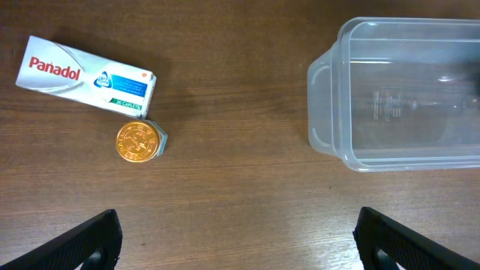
A card covers exactly one half of the image, right or left. Which half must it be if the white Panadol box @ [64, 72] is hidden?

left

Once the photo is flipped left to right, which side of the frame holds the white Panadol box @ [64, 72], left or right?

right

